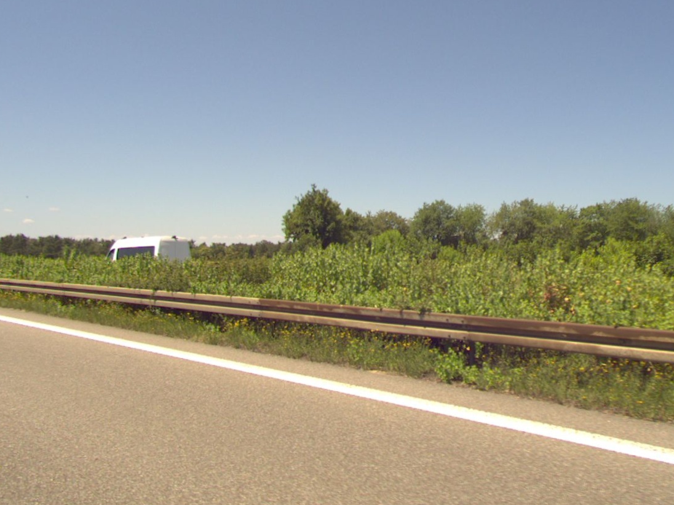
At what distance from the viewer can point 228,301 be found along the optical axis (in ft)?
34.3

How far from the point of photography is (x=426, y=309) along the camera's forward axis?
7.65 metres

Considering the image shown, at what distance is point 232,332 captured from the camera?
12224 mm

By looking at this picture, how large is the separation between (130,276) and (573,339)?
39.4 feet

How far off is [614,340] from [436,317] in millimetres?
2078

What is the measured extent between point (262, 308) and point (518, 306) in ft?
14.2

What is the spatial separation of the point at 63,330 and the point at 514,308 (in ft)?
29.7

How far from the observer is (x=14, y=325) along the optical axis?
13.6m

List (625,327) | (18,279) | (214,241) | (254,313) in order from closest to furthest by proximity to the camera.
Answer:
(625,327) < (254,313) < (18,279) < (214,241)

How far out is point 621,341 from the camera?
577cm

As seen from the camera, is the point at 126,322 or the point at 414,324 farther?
the point at 126,322

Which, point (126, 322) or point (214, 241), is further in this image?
point (214, 241)

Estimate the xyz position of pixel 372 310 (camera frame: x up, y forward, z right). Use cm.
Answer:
(-75, 813, 48)

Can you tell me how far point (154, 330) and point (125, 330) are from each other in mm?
934

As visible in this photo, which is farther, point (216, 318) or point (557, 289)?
point (216, 318)

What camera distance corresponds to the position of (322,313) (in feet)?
29.2

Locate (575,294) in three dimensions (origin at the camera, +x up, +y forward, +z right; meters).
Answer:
(-0.53, 7.70, 3.09)

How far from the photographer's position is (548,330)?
6288mm

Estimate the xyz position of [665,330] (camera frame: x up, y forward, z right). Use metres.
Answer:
(-0.70, 5.44, 3.04)

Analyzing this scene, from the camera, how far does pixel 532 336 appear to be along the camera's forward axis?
21.2 ft

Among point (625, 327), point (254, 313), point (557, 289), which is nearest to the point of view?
point (625, 327)

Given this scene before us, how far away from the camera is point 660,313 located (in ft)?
18.5

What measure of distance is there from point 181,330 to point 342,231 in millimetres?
58773
